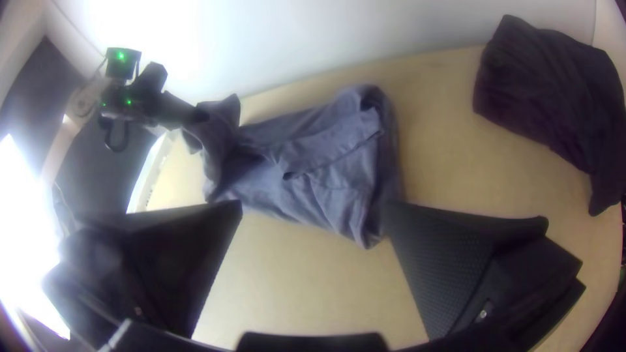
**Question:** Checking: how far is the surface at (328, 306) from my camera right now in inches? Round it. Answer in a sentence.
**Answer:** The surface at (328, 306) sits about 9 in away.

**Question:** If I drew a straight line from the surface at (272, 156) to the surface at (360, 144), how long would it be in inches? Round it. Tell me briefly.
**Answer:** Roughly 7 in.

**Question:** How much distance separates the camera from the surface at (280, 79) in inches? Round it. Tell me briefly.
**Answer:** Around 27 in.

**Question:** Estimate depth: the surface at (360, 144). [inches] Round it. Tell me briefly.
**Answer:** Roughly 12 in from the viewpoint.

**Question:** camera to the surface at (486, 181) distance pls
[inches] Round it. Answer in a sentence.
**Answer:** I'd say 8 in.

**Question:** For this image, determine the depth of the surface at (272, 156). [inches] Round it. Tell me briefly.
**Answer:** Close to 16 in.

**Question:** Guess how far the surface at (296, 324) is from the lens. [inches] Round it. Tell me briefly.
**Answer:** Around 9 in.

